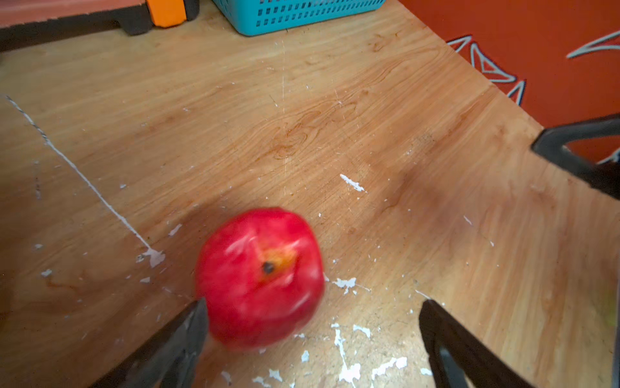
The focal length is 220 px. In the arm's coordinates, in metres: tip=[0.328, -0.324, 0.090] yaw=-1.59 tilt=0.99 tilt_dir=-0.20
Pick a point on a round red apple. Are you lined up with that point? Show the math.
Round red apple: at (259, 267)
Where the gripper would land, going straight down: (299, 311)
Gap right in the image ≈ -0.024 m
Gap up in the image ≈ 0.021 m
Image right, in the arm's axes = (cos(yaw), sin(yaw)) = (cos(-1.59), sin(-1.59)) = (-0.019, -1.000)
Image up, in the arm's axes = (-sin(yaw), cos(yaw)) = (1.000, -0.019)
Move = gap right × image right + gap up × image up = -0.024 × (-0.019, -1.000) + 0.021 × (1.000, -0.019) = (0.021, 0.024) m
Goal = tip + move = (0.328, -0.324) + (0.021, 0.024) = (0.349, -0.300) m
Length of the move = √(0.021² + 0.024²) = 0.032 m
Lined up (within 0.02 m)? 0.032 ≥ 0.02, so no
